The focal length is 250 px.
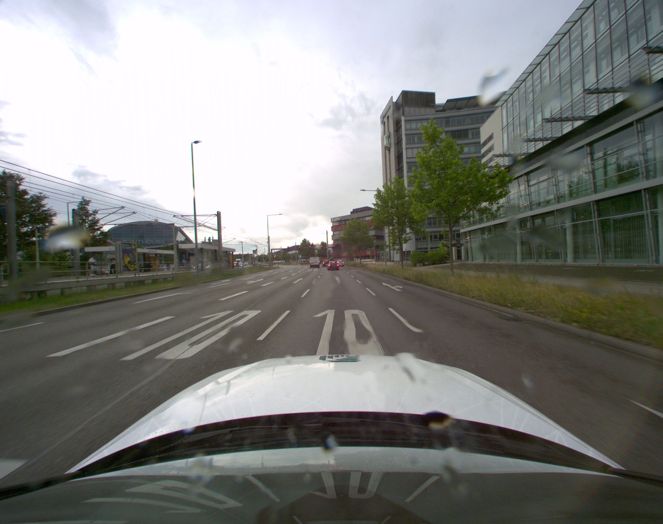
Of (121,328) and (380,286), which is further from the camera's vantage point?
(380,286)

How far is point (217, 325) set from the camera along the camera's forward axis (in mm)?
6166

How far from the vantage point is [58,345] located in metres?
4.86

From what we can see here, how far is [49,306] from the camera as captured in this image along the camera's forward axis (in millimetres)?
8920

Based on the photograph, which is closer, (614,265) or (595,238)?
(614,265)

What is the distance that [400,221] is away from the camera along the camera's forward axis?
2562 cm

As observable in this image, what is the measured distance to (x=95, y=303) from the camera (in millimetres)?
9782

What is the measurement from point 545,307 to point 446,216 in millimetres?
7627

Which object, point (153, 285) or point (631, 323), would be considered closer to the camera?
point (631, 323)

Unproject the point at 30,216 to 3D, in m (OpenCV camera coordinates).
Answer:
(-36.53, -5.14, 29.61)

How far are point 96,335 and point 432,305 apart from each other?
9.13 m

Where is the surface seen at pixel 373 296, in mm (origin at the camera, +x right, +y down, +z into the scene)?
(1643, 1556, 10929)

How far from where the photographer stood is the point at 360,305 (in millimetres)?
8784

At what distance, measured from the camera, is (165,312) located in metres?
7.98

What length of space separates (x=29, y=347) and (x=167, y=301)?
5811 mm

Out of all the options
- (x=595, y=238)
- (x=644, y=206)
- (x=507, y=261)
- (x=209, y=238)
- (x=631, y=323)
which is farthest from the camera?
(x=209, y=238)

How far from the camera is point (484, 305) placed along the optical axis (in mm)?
8102

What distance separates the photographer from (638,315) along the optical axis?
16.0 ft

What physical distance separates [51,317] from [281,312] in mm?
7185

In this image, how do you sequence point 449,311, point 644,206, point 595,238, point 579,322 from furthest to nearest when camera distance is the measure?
point 595,238 > point 644,206 > point 449,311 > point 579,322

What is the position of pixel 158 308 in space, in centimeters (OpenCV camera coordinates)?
(-625, 168, 875)

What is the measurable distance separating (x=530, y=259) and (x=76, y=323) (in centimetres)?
2933

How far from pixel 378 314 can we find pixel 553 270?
14.8m
